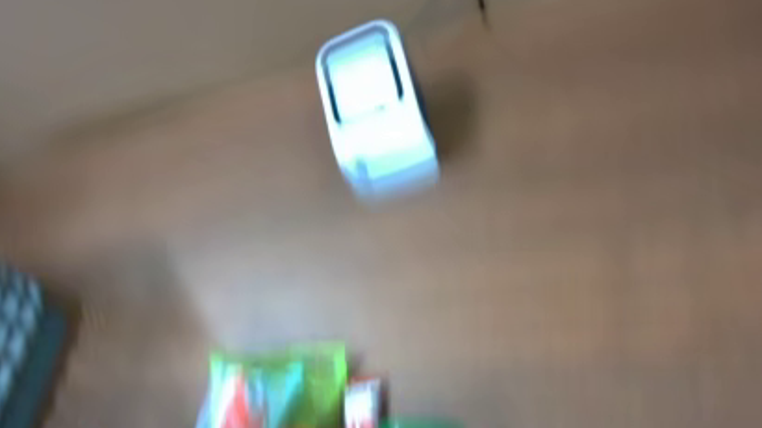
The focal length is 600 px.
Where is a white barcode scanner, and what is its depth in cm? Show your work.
Pixel: (381, 138)
Edge pixels: (350, 31), (397, 193)
Size in the image = √((397 - 350)² + (193 - 31)²) = 169 px
Physical size ≈ 16.2 cm
Distance from the camera = focal length × physical size / size in the image = 600 × 16.2 / 169 = 57.5 cm
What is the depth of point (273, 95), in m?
0.743
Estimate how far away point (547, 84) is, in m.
0.570
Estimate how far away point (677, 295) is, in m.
0.430
